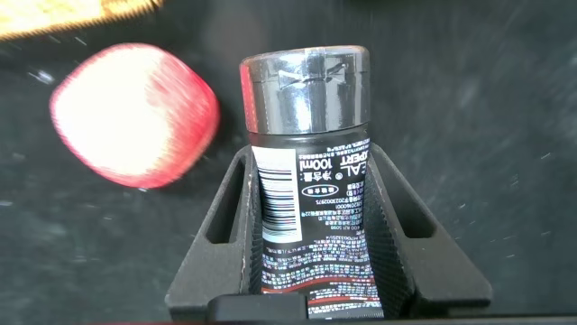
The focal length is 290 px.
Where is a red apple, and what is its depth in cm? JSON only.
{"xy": [135, 104], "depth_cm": 13.1}
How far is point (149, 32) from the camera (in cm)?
19.2
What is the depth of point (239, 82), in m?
0.196
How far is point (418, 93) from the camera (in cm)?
21.0
